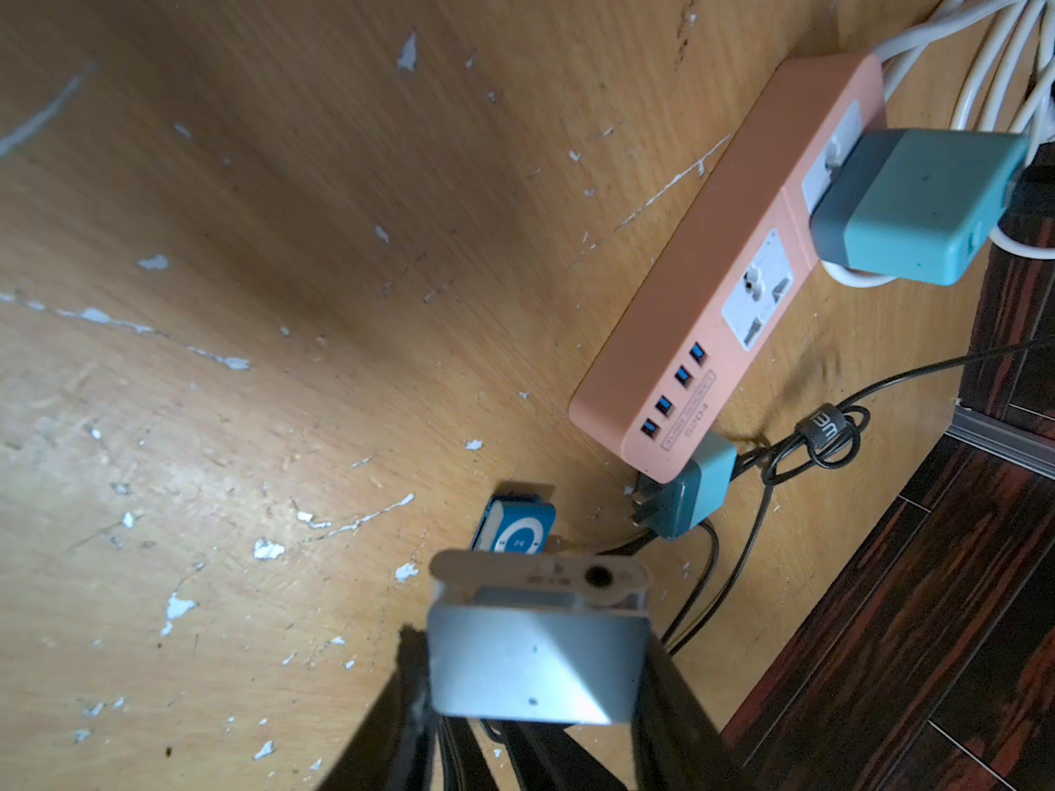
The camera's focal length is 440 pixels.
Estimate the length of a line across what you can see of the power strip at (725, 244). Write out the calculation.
Actual span ≈ 5.5 cm
Endpoints: (683, 218), (797, 289)
Span in pixels = √((797 - 683)² + (289 - 218)²) = 134 px
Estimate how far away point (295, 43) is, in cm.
9.2
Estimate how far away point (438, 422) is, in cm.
14.9
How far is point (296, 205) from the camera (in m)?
0.10
